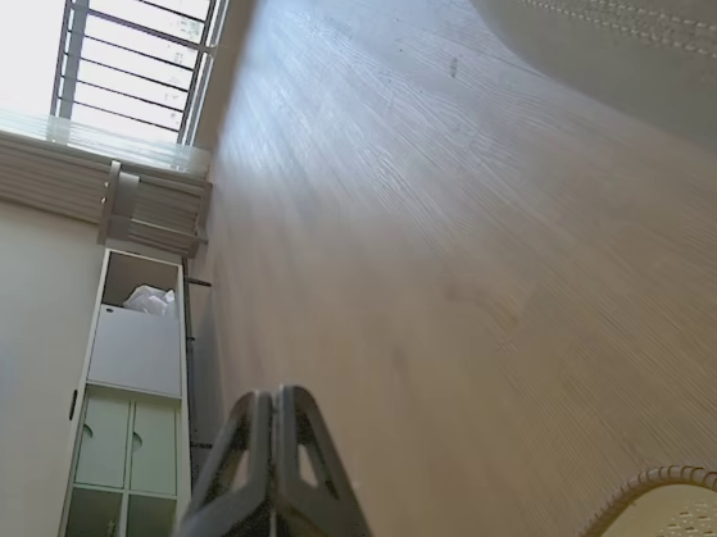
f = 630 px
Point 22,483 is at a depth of 1.8 meters.
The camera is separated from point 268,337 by 1.8 meters.
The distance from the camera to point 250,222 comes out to 2.4 meters.
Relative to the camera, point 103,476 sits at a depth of 1.6 meters.
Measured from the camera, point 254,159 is 2.5 meters away.
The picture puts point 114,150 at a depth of 3.2 meters.
